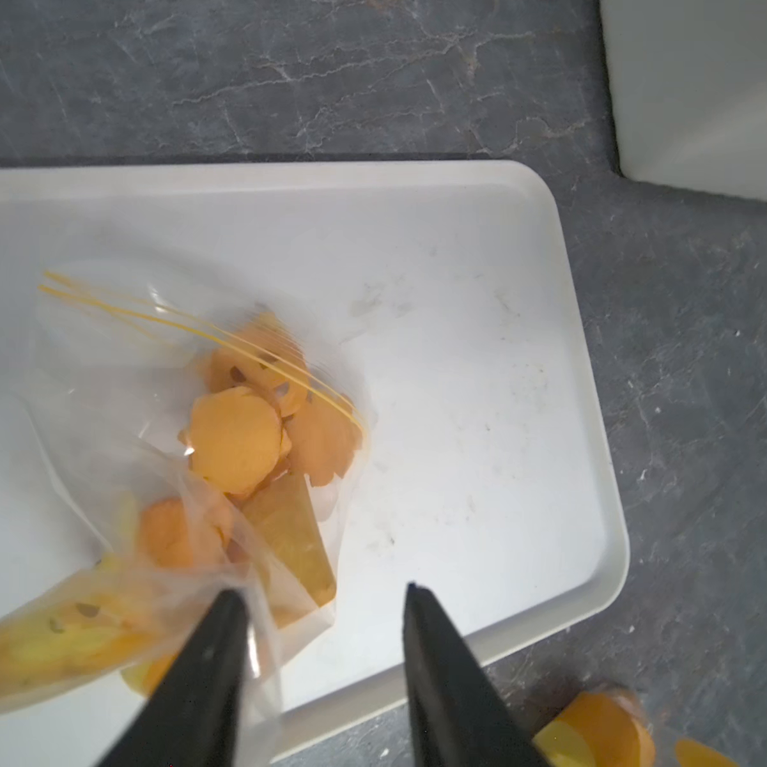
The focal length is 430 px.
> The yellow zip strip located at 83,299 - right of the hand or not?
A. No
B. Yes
A
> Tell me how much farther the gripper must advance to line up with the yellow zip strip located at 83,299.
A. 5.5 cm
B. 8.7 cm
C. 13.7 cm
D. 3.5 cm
C
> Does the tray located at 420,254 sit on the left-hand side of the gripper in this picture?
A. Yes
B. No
B
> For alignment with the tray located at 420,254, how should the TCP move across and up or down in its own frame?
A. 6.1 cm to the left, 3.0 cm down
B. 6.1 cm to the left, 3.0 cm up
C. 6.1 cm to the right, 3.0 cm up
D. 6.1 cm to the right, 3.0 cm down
C
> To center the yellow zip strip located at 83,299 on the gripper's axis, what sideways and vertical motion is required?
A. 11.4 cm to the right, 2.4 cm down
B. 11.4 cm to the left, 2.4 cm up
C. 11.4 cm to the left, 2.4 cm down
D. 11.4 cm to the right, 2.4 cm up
B
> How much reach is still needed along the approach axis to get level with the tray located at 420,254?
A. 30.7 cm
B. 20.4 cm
B
